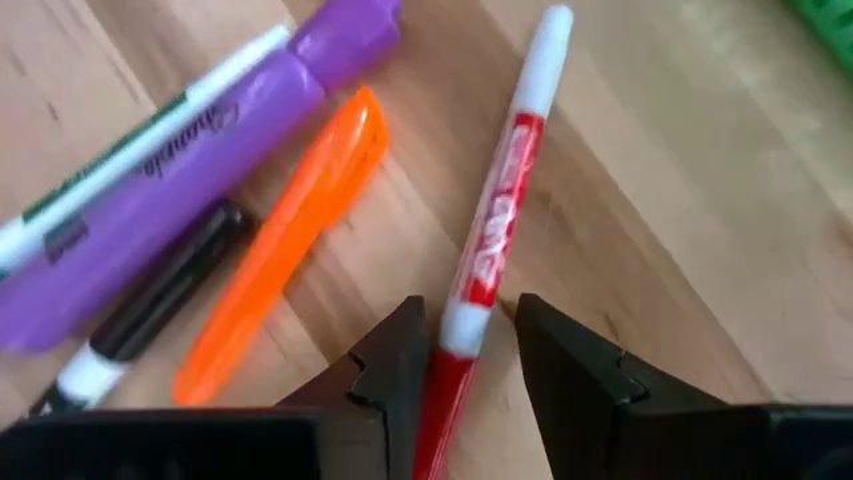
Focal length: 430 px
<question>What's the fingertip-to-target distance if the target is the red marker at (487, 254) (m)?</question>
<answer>0.018 m.</answer>
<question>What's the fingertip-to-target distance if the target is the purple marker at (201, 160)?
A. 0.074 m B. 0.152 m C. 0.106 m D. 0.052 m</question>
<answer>A</answer>
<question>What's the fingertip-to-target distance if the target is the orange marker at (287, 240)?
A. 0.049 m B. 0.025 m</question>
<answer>A</answer>
